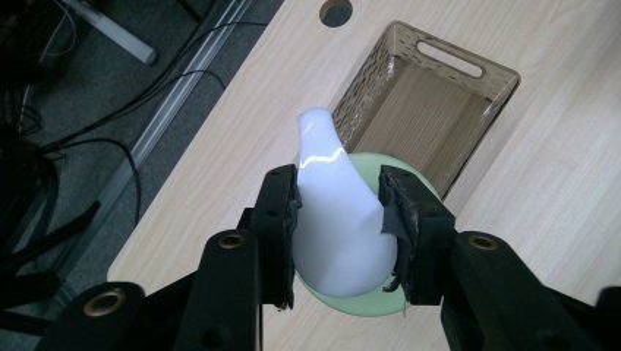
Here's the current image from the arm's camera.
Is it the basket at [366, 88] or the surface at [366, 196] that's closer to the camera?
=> The surface at [366, 196], it seems.
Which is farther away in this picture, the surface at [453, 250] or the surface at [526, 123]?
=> The surface at [526, 123] is deeper.
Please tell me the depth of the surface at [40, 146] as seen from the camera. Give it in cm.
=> The depth is 139.1 centimeters.
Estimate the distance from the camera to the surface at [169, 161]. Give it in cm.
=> It's roughly 123.2 centimeters from the lens.
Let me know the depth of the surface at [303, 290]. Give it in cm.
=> Close to 42.7 centimeters.
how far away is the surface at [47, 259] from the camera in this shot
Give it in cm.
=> Somewhere near 131.0 centimeters.
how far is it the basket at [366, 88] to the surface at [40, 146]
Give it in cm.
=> That's roughly 159.5 centimeters.
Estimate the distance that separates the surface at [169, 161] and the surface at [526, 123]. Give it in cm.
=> I'd say 117.4 centimeters.
